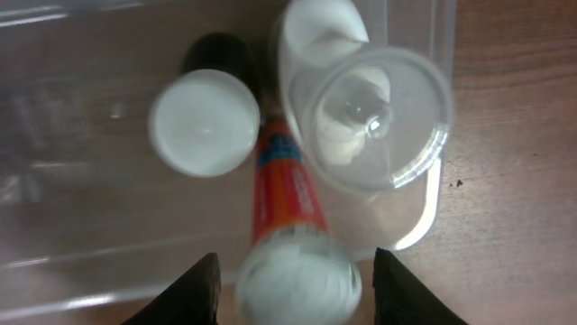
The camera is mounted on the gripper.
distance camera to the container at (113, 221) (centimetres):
22
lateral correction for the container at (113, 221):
left
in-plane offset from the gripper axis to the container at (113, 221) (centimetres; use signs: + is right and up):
[-13, -6]
